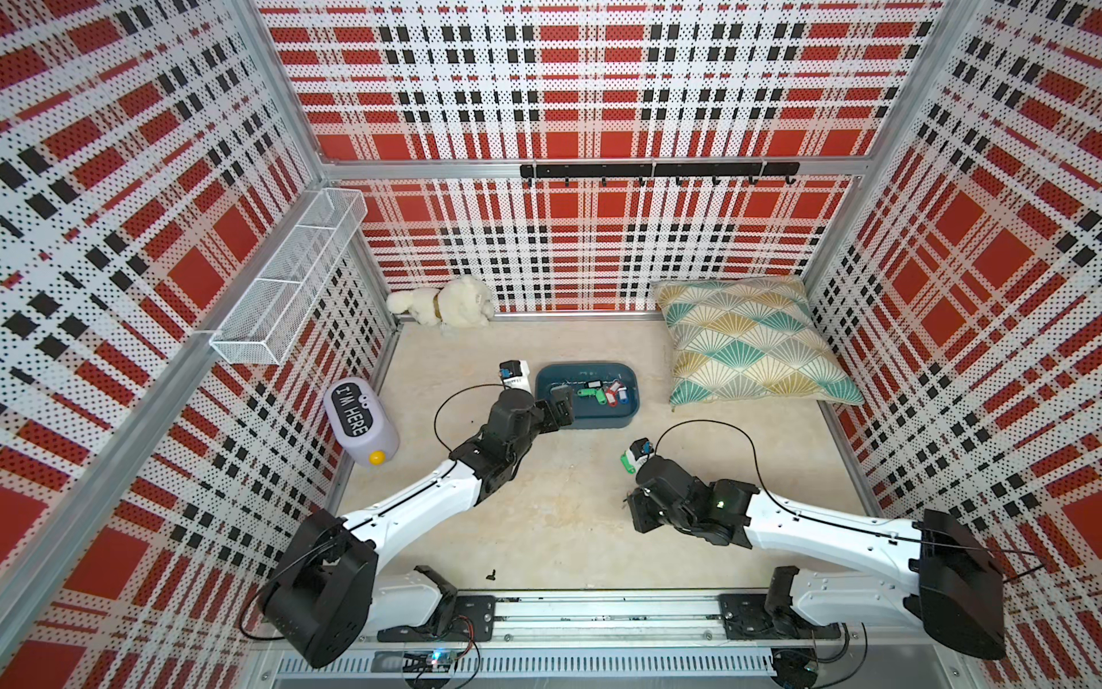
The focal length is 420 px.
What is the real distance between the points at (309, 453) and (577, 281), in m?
0.781
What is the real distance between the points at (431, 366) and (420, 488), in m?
0.663
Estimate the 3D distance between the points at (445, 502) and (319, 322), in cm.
62.3
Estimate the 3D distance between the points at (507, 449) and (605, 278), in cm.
70.7
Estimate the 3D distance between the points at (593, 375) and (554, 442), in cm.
20.2
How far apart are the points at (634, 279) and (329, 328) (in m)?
0.796
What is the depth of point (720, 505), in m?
0.577
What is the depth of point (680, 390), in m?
0.953
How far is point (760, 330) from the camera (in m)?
0.976
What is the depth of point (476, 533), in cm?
84.4
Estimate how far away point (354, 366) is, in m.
1.085
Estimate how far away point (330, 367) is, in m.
0.978
